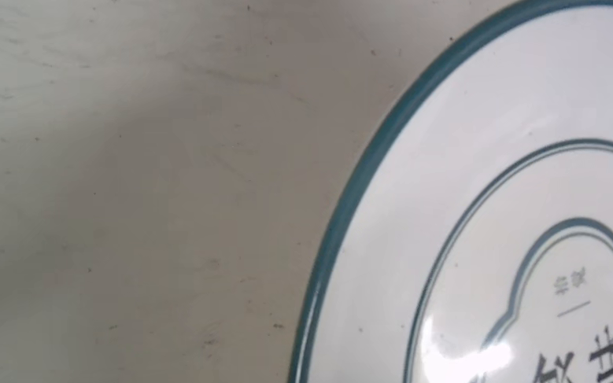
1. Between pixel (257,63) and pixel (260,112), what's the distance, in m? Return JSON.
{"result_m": 0.016}
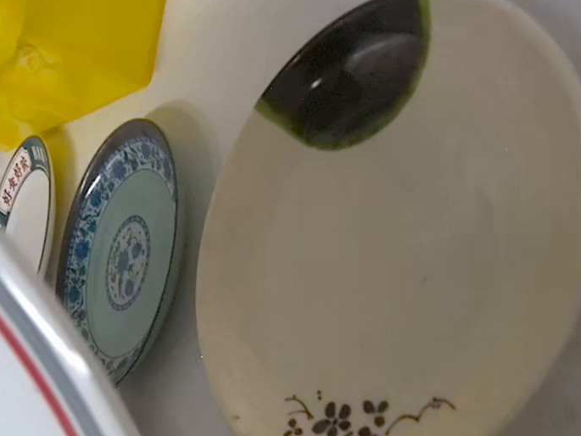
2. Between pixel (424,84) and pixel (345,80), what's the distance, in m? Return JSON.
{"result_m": 0.031}
